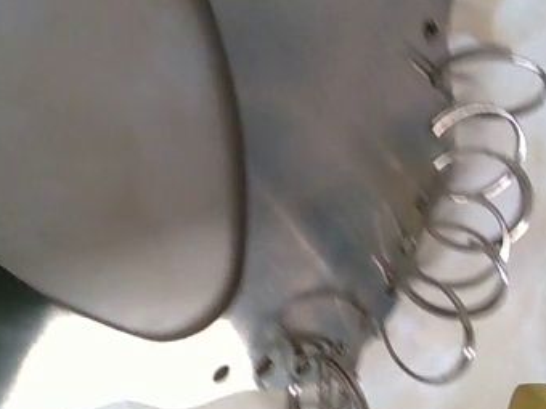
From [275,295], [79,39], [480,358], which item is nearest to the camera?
[79,39]

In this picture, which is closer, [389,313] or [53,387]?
[53,387]

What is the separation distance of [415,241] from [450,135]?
25 millimetres

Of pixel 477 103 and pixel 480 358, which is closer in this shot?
pixel 477 103

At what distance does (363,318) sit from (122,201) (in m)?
0.064

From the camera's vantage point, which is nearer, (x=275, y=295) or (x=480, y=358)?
(x=275, y=295)

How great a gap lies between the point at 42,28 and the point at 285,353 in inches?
3.07

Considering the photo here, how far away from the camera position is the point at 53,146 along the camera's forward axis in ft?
0.308

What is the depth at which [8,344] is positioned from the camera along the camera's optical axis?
97mm

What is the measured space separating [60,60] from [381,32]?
64 mm

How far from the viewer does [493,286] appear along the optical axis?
0.545ft

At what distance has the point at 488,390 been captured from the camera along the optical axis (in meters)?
0.176

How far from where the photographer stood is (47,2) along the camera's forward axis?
0.089m

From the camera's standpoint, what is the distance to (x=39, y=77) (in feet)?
0.297

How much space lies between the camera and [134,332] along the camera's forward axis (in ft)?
0.358

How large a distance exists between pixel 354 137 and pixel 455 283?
52 millimetres

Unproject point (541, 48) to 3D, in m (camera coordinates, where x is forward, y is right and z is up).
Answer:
(0.156, 0.066, 0.038)

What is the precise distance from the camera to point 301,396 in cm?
13.6

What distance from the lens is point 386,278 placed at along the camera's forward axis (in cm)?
14.2

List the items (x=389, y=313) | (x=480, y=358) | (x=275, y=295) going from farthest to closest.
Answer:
(x=480, y=358)
(x=389, y=313)
(x=275, y=295)

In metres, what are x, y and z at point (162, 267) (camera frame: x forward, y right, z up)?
(0.110, -0.019, -0.011)

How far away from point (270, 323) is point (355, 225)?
2.7cm

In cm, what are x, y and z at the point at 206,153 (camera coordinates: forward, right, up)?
(10.9, -1.2, 0.9)
